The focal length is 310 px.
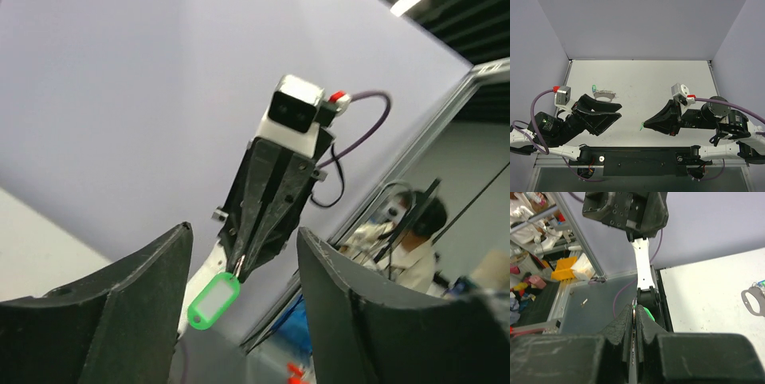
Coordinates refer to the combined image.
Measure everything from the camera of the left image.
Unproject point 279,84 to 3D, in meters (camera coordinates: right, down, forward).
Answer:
(0.023, -0.095, 0.270)

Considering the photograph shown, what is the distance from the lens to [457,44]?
309.6 centimetres

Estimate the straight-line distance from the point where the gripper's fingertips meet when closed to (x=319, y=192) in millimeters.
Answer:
678

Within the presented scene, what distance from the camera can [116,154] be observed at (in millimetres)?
834

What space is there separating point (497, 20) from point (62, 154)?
3223 mm

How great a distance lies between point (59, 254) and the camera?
76.9 cm

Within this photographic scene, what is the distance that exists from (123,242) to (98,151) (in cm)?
25.9

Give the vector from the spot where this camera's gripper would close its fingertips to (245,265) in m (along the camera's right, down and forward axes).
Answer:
(0.000, 0.034, 0.081)

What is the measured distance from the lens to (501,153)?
3499 mm

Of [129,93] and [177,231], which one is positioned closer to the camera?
[177,231]

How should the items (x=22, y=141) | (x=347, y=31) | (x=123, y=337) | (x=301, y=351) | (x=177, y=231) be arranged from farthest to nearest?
(x=301, y=351) → (x=22, y=141) → (x=347, y=31) → (x=177, y=231) → (x=123, y=337)

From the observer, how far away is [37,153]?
0.850m

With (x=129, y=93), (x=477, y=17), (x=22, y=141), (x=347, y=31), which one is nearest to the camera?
(x=347, y=31)

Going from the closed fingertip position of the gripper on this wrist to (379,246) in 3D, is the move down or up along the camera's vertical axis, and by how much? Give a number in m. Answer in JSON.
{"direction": "down", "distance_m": 0.087}

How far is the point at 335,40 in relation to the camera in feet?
2.367

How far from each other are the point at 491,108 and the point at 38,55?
463.8 cm

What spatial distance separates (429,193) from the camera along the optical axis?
23.97 inches

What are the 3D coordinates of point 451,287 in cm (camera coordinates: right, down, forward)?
(177.2, 81.6, 276.0)

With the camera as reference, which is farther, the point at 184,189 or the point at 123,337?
the point at 184,189

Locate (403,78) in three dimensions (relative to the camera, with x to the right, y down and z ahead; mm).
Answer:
(352, -274, 726)

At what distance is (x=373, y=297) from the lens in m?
0.068

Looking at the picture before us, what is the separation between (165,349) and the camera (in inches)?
4.24

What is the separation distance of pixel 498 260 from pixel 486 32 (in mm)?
1961

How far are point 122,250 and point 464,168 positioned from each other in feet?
13.789

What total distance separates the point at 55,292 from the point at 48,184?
0.956 m

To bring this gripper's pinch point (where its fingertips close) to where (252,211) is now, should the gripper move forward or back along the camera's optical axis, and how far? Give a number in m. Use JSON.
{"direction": "forward", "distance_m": 0.106}

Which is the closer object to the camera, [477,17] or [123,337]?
[123,337]
